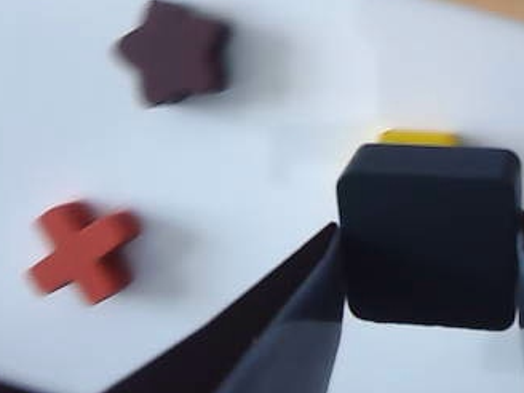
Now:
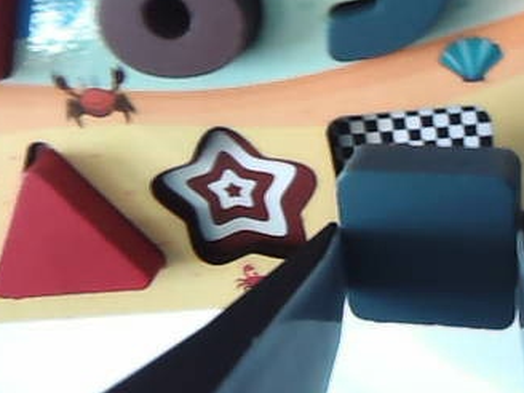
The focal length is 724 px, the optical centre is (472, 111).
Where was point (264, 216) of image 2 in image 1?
out of view
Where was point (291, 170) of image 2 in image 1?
out of view
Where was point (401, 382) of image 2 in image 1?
out of view
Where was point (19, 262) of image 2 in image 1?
out of view
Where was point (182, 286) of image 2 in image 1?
out of view
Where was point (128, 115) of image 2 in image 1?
out of view
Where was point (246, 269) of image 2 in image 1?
out of view
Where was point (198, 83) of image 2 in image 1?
out of view
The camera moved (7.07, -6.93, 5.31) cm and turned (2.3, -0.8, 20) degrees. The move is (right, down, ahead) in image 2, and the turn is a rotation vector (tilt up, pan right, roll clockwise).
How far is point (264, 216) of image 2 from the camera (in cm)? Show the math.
Match in image 1: out of view, so can't triangulate
Estimated depth: about 16.4 cm
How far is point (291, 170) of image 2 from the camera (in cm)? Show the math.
Match in image 1: out of view, so can't triangulate
Estimated depth: about 15.9 cm
